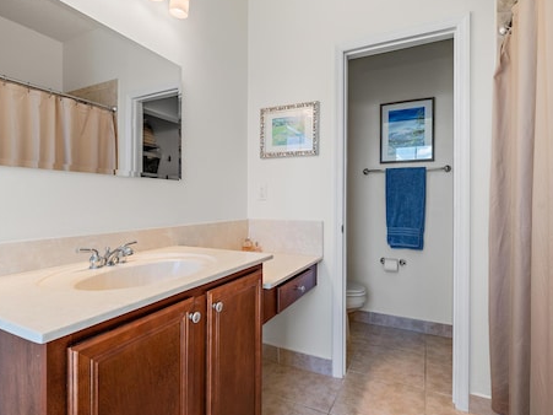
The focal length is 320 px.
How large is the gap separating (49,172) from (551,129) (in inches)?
64.7

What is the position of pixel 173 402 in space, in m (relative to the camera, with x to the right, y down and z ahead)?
(-0.28, 0.53, 0.86)

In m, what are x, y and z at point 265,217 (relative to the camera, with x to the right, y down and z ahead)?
(-0.07, 0.07, 2.15)

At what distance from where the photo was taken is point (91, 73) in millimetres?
1233

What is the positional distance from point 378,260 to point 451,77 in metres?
1.62

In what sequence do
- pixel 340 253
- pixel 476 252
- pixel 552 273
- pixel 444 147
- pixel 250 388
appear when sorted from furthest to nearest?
pixel 444 147 > pixel 340 253 > pixel 476 252 > pixel 250 388 > pixel 552 273

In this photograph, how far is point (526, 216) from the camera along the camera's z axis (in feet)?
4.14

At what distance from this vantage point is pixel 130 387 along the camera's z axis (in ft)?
2.43

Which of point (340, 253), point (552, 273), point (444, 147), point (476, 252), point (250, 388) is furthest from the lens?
point (444, 147)

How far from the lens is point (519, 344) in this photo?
1264mm

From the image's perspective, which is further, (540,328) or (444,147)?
(444,147)

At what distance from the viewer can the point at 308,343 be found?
6.77 feet

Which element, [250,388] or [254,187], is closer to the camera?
[250,388]

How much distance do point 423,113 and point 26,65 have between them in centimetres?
260

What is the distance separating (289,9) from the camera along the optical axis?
208 centimetres

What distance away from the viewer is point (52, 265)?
109 centimetres

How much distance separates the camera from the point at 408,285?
2.71m

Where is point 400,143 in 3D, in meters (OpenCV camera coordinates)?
(1.06, -0.55, 2.69)

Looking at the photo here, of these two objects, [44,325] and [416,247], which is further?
[416,247]

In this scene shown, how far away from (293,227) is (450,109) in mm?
1635

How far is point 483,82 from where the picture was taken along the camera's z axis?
162 centimetres

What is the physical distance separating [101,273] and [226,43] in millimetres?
1599

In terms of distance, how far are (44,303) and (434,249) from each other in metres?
2.64
